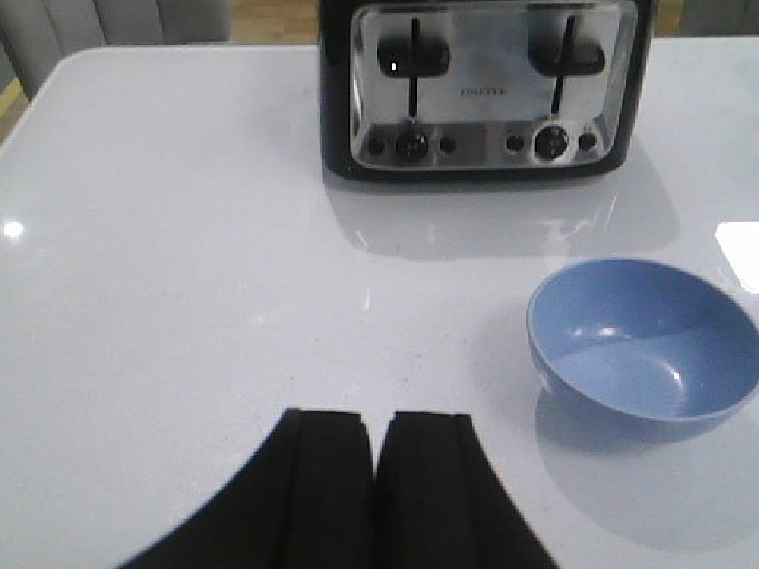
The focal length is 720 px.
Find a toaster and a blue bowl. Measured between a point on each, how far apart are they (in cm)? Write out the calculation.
Toaster: pixel (451, 78), depth ≈ 56.1 cm
Blue bowl: pixel (645, 351), depth ≈ 47.3 cm
Difference across the image ≈ 23.9 cm
Depth difference = 56.1 - 47.3 = 8.8 cm
Total distance = √(difference across the image² + depth difference²) = √(23.9² + 8.8²) = 25.5 cm
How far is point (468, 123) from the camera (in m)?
0.588
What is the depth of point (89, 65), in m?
0.812
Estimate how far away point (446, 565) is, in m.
0.079
